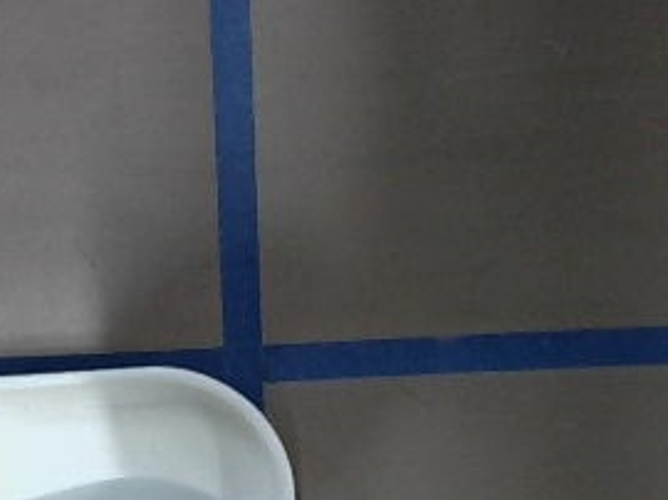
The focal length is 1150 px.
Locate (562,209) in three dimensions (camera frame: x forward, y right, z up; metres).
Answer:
(0.296, 0.057, 0.010)

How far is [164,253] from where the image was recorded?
290 mm

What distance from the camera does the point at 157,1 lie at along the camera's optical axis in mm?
284

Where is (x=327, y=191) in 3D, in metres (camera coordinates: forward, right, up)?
(0.292, -0.002, 0.014)

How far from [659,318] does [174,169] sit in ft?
0.424

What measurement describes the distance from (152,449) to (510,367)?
9.6cm

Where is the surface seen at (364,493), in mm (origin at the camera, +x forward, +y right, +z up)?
(300, 8, -64)

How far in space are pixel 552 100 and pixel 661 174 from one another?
33 mm

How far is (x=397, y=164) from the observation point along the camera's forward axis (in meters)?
0.292

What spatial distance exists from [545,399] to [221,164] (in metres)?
0.103

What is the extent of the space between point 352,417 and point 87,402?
6.9 centimetres

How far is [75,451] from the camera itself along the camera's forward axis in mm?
293

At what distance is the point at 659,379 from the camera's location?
0.992ft

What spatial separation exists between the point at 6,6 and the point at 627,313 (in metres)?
0.173

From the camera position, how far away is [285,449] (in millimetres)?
297

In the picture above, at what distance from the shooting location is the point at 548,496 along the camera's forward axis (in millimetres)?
303

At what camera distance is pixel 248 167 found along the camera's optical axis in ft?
0.951

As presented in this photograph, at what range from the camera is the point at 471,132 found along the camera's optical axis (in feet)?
0.961
